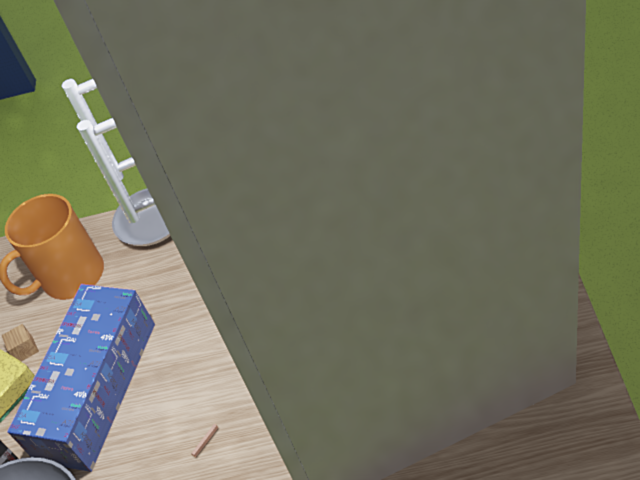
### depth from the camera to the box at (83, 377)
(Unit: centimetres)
100.5

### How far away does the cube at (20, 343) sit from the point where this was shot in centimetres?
111.2

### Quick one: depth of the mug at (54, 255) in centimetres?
111.9

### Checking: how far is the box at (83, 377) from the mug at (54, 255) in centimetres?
18.5

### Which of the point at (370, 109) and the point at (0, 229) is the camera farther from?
point at (0, 229)

